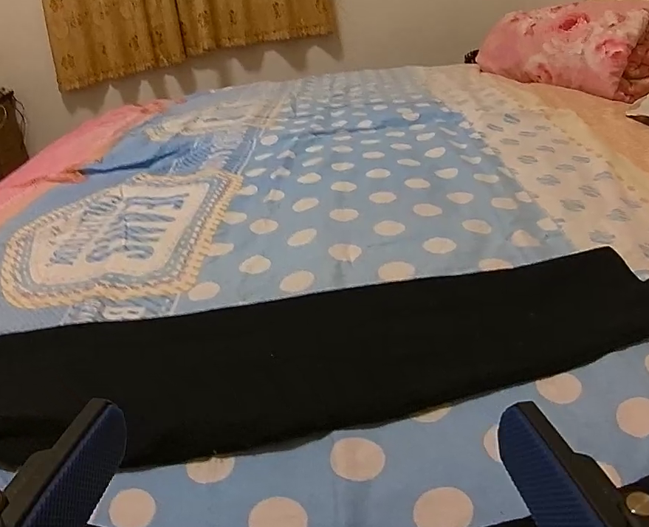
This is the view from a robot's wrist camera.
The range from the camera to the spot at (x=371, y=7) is 200 centimeters.
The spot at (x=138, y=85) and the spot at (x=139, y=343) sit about 225 centimeters from each other.
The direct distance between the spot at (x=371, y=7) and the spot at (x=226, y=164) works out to 176 centimeters.
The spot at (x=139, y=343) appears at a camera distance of 35 centimeters.
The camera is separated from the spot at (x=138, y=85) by 216 centimeters.
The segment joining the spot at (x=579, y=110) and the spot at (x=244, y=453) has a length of 89 centimeters.
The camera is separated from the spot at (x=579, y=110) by 78 centimeters.
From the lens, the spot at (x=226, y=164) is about 70 centimeters away.
